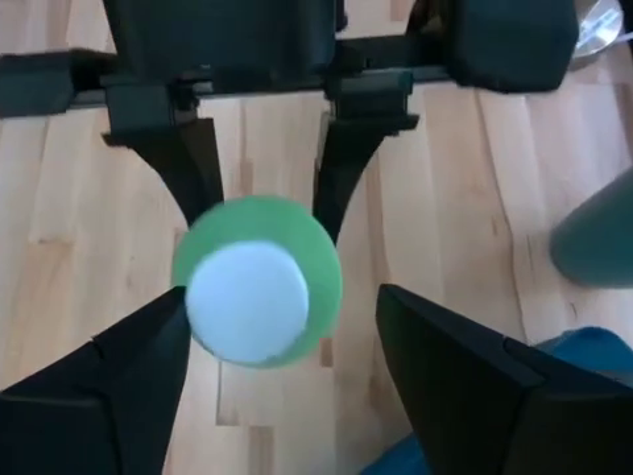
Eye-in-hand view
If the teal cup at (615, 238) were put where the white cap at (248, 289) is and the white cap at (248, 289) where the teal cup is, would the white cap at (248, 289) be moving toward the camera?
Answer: no
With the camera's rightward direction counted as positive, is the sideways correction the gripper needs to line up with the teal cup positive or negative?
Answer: positive
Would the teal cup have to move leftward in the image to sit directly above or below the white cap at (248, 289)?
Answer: yes
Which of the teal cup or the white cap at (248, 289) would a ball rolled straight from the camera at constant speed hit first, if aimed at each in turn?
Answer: the white cap
